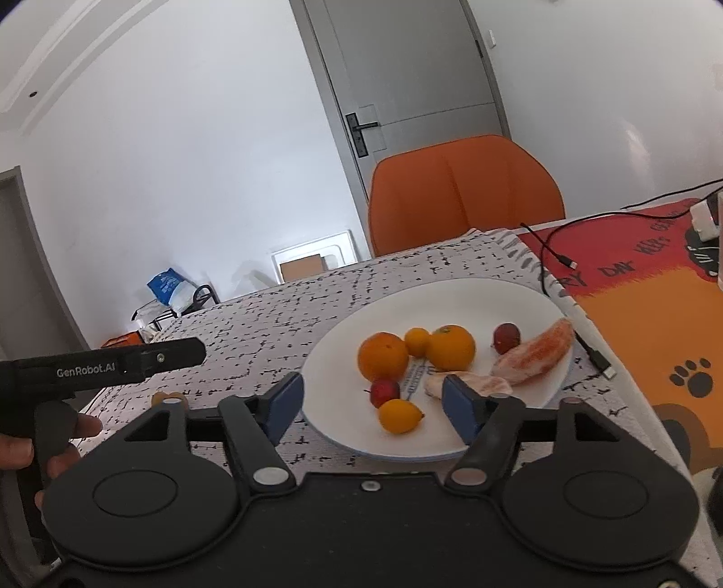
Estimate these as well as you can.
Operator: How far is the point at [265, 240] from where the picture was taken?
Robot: 1.82 m or so.
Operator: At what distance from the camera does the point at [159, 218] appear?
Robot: Its depth is about 1.78 m.
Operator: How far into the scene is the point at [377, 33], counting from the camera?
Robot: Depth: 1.32 m.
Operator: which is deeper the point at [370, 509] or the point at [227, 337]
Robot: The point at [227, 337], it's more distant.
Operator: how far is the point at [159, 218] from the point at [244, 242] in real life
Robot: Looks like 0.63 m.
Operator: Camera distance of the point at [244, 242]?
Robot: Roughly 1.83 m.
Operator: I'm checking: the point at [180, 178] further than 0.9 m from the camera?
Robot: Yes.
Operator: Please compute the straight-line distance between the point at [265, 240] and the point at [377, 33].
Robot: It comes to 1.30 m.
